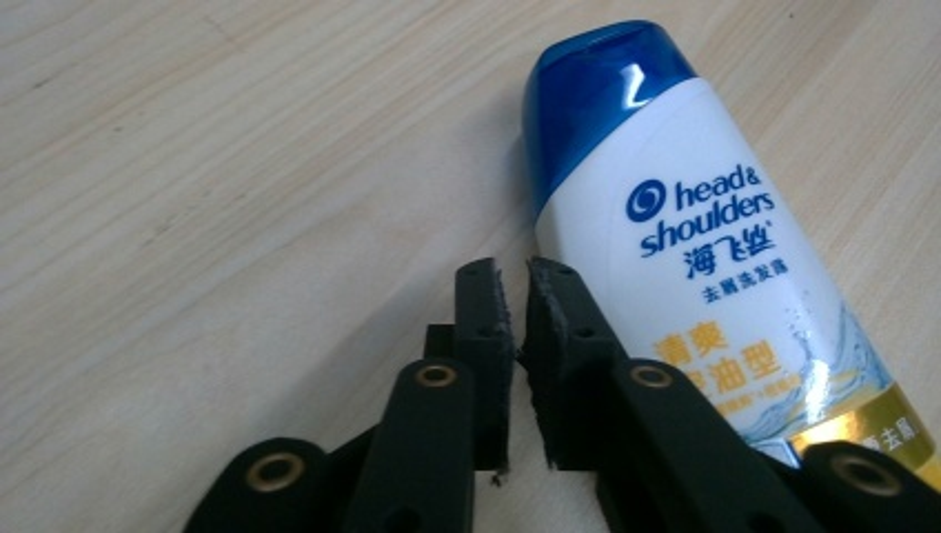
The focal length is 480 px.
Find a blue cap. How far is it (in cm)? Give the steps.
Pixel: (609, 69)
Edge pixels: (526, 144), (659, 30)
Apparent size = sqrt((659 - 526)**2 + (144 - 30)**2) = 175 px
True size ~ 4.3 cm
Distance = focal length * true size / apparent size = 480 * 4.3 / 175 = 11.8 cm
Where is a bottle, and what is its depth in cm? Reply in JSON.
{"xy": [664, 216], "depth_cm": 10.1}
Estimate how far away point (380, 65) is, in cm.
14.8
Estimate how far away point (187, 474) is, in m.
0.107
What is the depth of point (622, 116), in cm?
10.8
